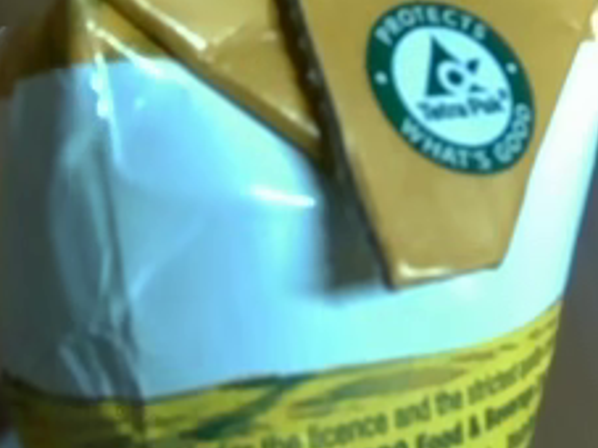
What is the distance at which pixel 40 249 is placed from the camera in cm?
5.4

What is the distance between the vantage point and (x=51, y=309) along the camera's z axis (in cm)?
5.5

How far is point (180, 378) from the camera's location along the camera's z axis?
2.11 inches

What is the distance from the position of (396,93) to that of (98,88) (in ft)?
0.062

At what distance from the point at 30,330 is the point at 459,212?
0.029 metres

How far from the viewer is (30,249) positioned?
5.5 cm

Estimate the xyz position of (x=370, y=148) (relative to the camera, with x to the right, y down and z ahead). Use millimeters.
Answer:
(5, -5, 54)

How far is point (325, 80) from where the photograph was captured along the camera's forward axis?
2.12 inches

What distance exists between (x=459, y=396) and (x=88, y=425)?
0.025m

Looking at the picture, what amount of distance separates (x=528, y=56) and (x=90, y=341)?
3.6 cm

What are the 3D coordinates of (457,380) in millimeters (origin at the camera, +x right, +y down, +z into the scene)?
(11, 11, 58)

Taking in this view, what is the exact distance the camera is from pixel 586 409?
0.224 m

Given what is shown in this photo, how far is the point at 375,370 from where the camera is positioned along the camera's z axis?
5.6 centimetres

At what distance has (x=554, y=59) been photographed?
2.42 inches

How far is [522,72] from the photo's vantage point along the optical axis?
6.0cm

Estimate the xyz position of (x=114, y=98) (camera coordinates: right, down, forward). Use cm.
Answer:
(-1.1, -0.8, 5.2)
